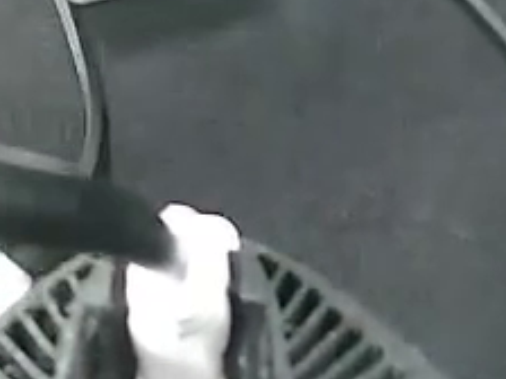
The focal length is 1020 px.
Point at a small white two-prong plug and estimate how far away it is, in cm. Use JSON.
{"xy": [186, 330], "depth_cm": 12.2}
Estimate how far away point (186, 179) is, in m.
0.26
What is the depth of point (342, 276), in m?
0.24
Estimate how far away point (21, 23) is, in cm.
27.9
